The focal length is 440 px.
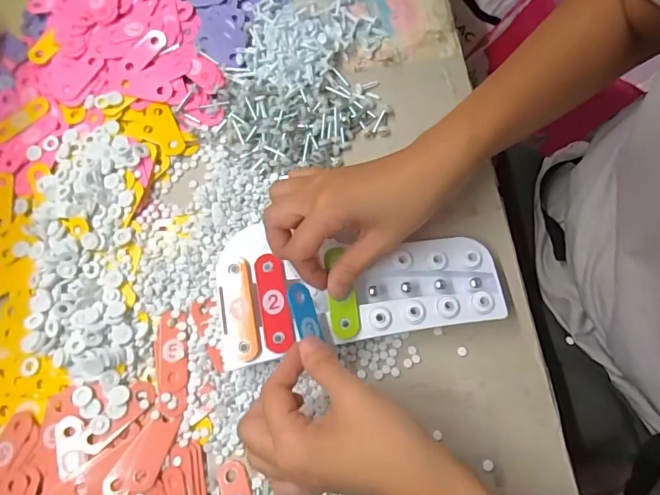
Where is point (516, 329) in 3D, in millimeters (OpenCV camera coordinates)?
(160, 70, 380)

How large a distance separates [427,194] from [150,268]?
261 mm

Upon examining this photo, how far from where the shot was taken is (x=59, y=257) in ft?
1.321

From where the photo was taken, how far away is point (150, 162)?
432mm

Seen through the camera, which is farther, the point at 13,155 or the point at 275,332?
the point at 13,155

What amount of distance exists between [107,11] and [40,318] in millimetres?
324

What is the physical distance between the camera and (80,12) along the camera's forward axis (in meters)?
0.480

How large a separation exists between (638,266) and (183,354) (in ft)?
1.199

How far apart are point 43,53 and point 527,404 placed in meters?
0.594

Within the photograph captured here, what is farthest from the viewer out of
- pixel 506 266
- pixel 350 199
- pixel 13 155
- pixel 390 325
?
pixel 13 155

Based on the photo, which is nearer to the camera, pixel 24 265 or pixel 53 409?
pixel 53 409

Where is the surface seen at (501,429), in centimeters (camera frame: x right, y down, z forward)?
(13.8, 14.7, 35.8)

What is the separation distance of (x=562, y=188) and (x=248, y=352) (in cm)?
36.4

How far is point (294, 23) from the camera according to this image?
45.2 centimetres

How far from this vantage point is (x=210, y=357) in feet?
1.271

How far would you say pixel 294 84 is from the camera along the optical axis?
17.30 inches

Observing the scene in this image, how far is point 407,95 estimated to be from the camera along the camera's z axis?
450 millimetres

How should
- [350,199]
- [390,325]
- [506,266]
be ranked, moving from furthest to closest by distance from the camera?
[506,266]
[390,325]
[350,199]

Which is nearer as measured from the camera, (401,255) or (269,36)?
(401,255)

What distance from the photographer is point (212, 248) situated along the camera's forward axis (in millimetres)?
412

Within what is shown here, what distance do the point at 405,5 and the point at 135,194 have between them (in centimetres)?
34.7

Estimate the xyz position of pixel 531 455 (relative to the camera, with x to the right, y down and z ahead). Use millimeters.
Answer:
(161, 167, 355)

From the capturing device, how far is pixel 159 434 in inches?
14.53
